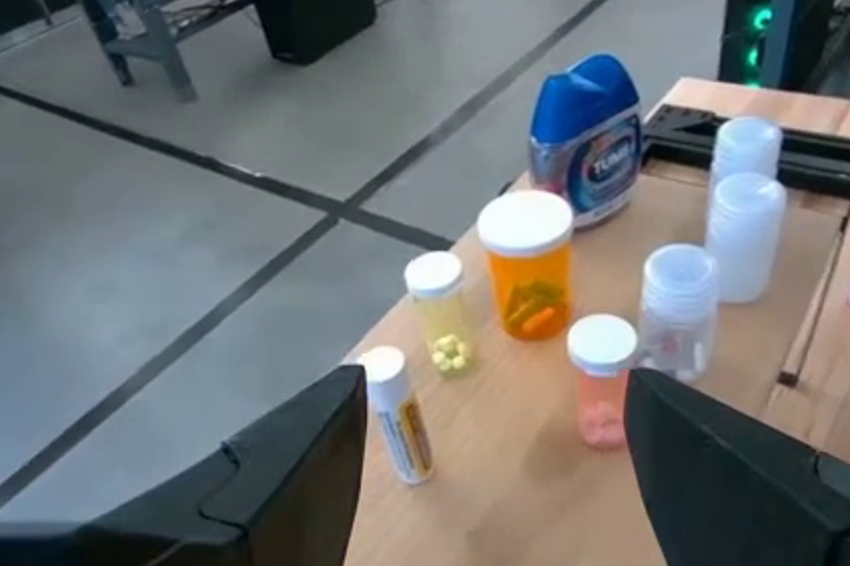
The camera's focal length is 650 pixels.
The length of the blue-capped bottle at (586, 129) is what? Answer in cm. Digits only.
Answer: 9.4
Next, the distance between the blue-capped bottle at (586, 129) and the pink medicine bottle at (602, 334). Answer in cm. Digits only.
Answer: 14.5
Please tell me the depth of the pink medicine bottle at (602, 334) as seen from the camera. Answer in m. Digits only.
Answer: 0.256
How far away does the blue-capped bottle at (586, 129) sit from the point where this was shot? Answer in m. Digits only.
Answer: 0.356
